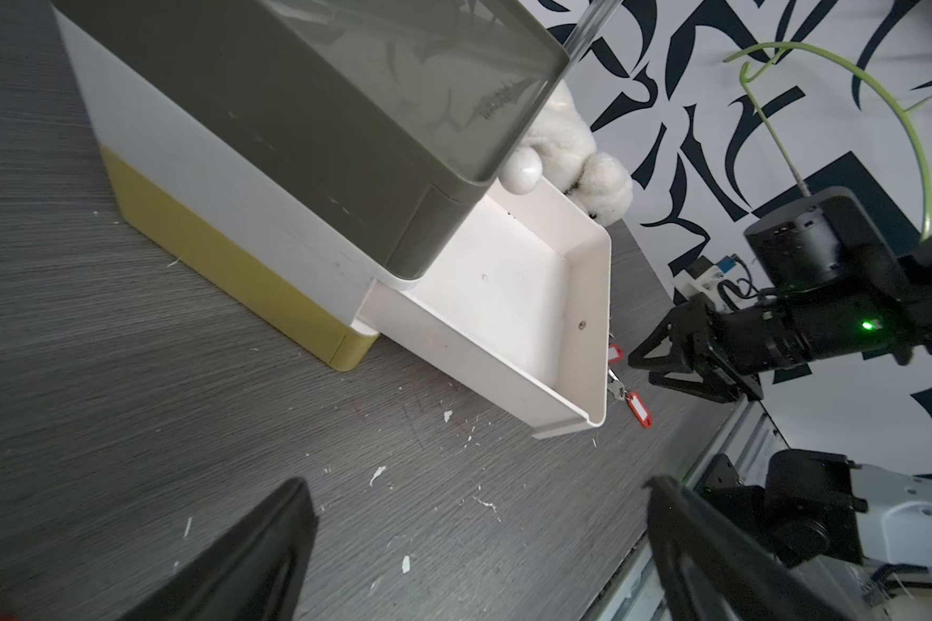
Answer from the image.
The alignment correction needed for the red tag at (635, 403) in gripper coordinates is 8.3 in right and 9.3 in down.
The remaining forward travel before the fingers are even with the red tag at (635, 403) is 11.5 in.
